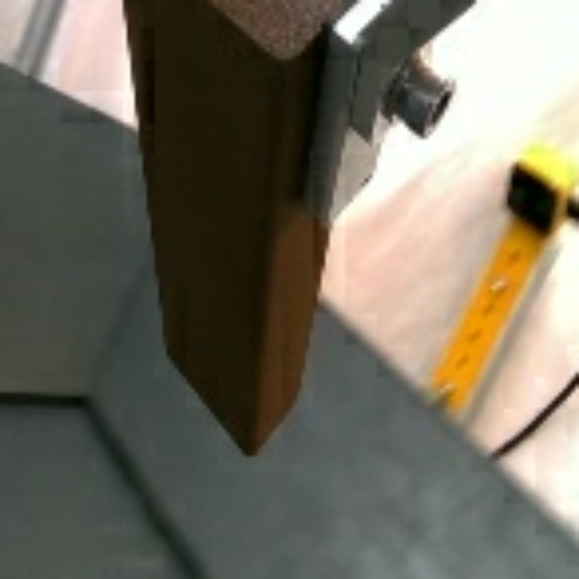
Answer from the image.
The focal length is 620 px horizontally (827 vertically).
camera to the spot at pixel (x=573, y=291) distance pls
0.567 m.
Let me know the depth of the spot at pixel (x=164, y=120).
0.140 m.
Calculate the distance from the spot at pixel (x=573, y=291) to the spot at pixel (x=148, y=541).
0.387 m.
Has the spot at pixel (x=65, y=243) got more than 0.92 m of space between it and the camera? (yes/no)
No.
